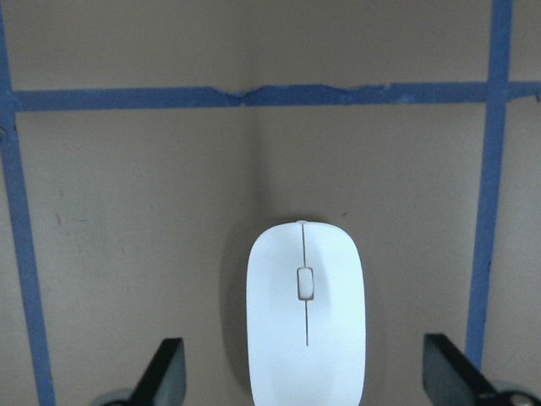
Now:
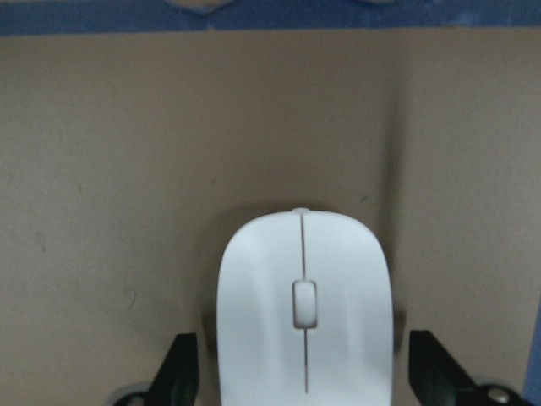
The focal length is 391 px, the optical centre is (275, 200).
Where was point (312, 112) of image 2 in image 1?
[308, 157]
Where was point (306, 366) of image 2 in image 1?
[307, 328]
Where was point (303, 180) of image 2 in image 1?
[303, 202]
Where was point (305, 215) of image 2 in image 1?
[305, 224]
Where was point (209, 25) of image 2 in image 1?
[242, 103]
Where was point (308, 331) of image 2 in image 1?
[308, 301]
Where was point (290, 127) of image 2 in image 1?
[294, 167]
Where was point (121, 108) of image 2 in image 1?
[182, 155]
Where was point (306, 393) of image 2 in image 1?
[307, 346]
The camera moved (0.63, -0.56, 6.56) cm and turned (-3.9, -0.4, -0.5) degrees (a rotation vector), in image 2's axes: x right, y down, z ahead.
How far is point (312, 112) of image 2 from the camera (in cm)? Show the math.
Same point in image 1: (308, 157)
Lens distortion: small
With the camera's turn undone = (308, 157) rotated by (3.9, 0.4, 0.5) degrees = (312, 130)
Parallax in y = 130 - 112 = 18 px
Pixels from centre = 130 - 200 = -70 px
Depth = (focal length * move down - pixels from centre * move ahead) / parallax = (391 * (-0.56) - (-70) * 6.56) / 18 = (-218.96 - (-459.2)) / 18 = 240.24 / 18 = 13.3 cm
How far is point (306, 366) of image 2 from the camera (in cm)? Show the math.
Same point in image 1: (307, 328)
Lens distortion: small
With the camera's turn undone = (307, 328) rotated by (3.9, 0.4, 0.5) degrees = (308, 299)
Parallax in y = 299 - 366 = -67 px
Pixels from centre = 299 - 200 = 99 px
Depth = (focal length * move down - pixels from centre * move ahead) / parallax = (391 * (-0.56) - 99 * 6.56) / (-67) = (-218.96 - 649.44) / (-67) = -868.4 / (-67) = 13.0 cm
